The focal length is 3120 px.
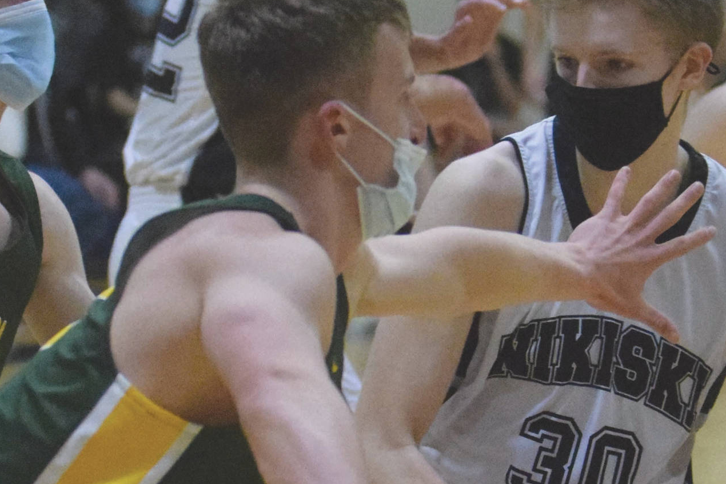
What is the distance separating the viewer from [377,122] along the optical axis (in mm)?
4539

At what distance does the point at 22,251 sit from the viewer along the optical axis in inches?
243

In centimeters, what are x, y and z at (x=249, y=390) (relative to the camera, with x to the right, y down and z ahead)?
(-14, 18, 376)

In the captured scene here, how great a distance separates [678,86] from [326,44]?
5.45 feet

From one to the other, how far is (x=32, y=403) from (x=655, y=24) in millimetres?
1868

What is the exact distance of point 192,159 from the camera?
9.73 metres

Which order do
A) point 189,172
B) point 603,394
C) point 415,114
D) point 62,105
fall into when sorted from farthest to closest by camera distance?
point 62,105 > point 189,172 > point 603,394 > point 415,114

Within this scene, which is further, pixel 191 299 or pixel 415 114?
pixel 415 114

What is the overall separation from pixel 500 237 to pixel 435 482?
1.74 ft

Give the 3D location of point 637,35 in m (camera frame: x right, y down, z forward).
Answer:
(0.51, -0.39, 5.85)

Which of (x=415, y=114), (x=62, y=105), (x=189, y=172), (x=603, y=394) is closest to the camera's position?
(x=415, y=114)

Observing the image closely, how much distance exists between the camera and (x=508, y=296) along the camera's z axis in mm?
5250

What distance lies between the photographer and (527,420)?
19.3 feet

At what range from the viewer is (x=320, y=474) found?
3654 millimetres

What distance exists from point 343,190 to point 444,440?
5.21ft

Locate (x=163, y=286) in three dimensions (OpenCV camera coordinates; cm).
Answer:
(-26, 6, 412)

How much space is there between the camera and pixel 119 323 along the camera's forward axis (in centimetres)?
426

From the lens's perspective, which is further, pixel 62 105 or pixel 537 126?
pixel 62 105

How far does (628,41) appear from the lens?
230 inches

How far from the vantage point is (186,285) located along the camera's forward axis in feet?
13.3

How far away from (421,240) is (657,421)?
81cm

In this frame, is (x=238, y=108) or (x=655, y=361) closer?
(x=238, y=108)

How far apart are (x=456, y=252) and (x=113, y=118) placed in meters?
17.7
